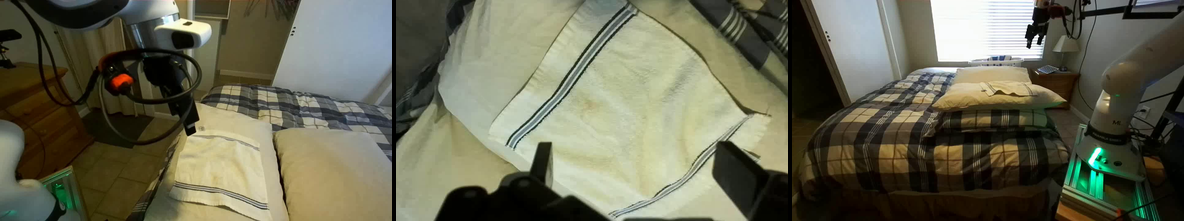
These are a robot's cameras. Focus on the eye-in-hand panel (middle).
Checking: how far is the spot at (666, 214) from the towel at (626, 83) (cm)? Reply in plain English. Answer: They're about 26.1 cm apart.
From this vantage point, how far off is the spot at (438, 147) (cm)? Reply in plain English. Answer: About 54.9 cm.
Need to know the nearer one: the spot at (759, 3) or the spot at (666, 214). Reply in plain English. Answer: The spot at (759, 3).
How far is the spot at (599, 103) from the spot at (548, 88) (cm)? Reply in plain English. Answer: I get 7.2 cm.
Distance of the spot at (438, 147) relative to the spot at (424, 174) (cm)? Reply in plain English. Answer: The distance is about 6.1 cm.
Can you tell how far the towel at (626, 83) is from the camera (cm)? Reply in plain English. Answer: Approximately 38.6 cm.
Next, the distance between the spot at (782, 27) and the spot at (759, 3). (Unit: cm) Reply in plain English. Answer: Roughly 4.3 cm.
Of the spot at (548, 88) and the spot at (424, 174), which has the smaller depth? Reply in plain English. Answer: The spot at (548, 88) sits closer.
